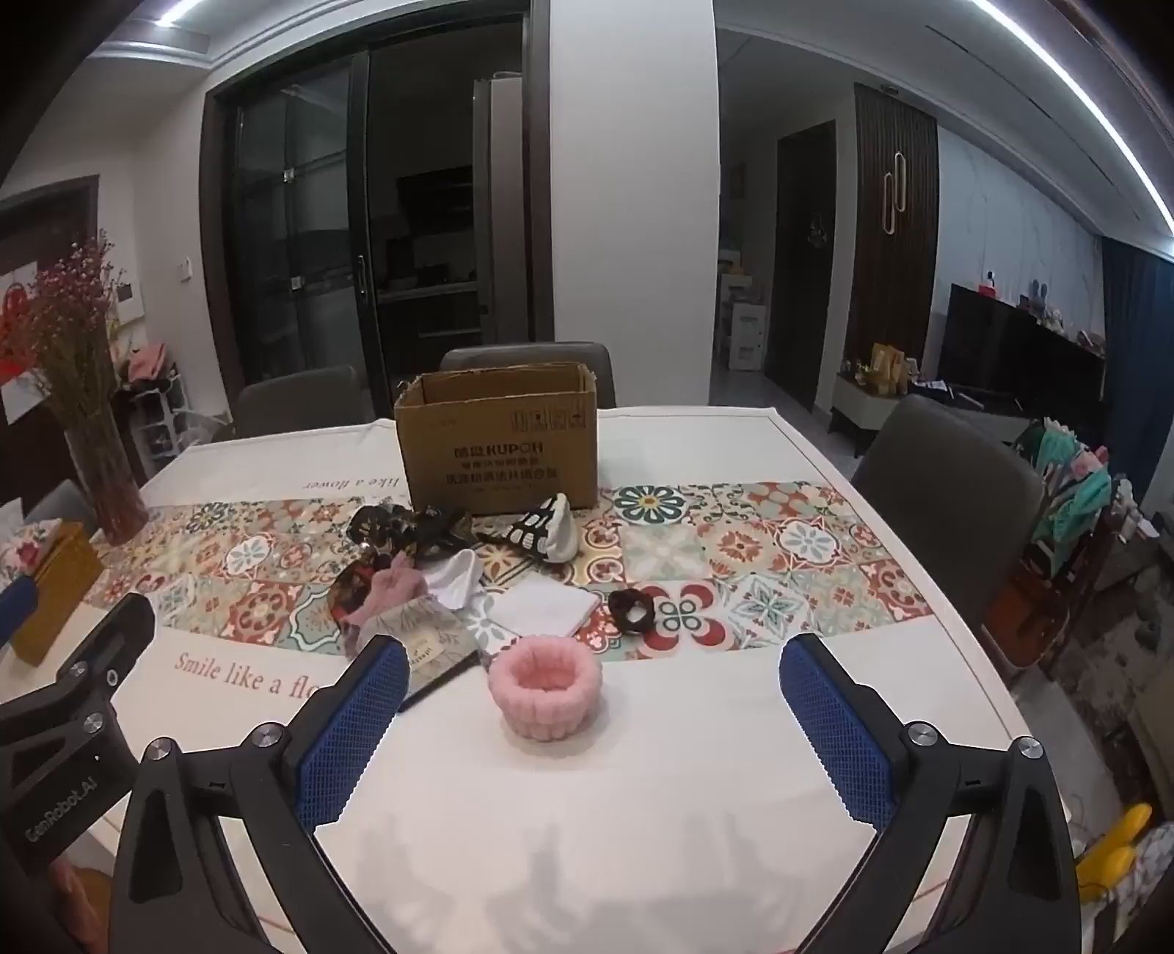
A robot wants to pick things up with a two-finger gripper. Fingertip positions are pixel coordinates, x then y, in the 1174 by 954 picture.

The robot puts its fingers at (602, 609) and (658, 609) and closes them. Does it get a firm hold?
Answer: Yes

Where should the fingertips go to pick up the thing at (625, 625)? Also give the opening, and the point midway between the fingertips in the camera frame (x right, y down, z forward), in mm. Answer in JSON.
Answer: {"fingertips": [[596, 613], [663, 616]], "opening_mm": 62, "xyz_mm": [33, 100, 407]}

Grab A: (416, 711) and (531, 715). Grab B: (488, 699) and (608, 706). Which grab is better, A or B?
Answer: B

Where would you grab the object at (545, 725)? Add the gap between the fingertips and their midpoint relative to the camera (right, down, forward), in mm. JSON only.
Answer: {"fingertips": [[489, 701], [607, 685]], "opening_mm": 90, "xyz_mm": [-34, 141, 318]}

